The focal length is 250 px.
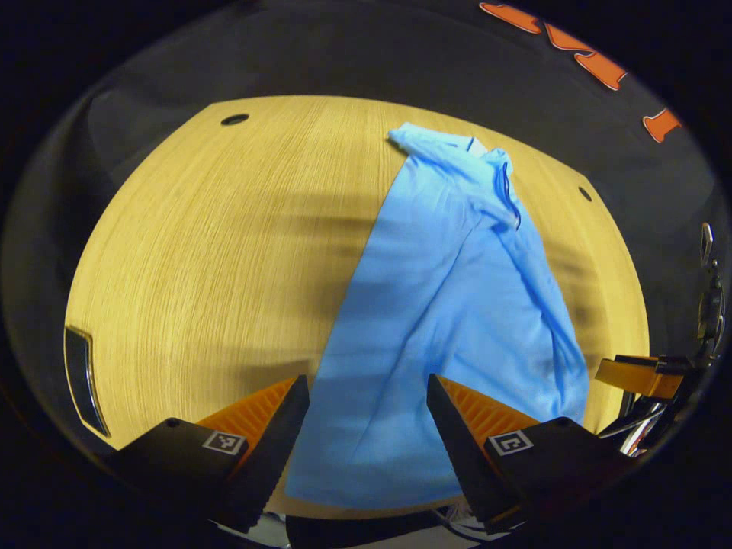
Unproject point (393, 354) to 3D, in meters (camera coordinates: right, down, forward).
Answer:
(0.023, 0.075, 0.191)

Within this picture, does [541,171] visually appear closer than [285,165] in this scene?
No

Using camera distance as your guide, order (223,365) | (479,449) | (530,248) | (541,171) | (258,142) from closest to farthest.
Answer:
(479,449) < (223,365) < (530,248) < (258,142) < (541,171)

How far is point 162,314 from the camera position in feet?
0.59

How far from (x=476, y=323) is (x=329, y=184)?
0.24m

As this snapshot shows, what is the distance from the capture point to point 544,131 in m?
0.37

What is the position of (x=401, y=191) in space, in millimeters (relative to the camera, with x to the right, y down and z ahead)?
(44, -119, 286)

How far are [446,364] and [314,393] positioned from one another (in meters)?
0.11

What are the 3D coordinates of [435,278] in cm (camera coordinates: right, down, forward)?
(6.8, 0.4, 22.9)

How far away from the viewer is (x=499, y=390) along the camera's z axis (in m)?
0.18

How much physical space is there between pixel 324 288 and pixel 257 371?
4.04 inches

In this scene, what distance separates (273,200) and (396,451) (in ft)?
1.03

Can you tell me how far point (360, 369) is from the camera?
18.2 cm

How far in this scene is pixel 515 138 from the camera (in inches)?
17.17

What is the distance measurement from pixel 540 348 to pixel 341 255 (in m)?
0.24

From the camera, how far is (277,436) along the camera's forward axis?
78 mm

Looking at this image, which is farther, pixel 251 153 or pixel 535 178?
pixel 535 178

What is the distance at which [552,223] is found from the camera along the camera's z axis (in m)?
0.31

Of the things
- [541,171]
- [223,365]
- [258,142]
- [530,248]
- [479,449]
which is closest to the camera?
[479,449]

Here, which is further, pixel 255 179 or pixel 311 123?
pixel 311 123

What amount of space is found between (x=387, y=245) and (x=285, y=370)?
16.4 centimetres

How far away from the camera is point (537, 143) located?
0.42 meters

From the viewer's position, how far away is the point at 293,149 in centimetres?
31.2
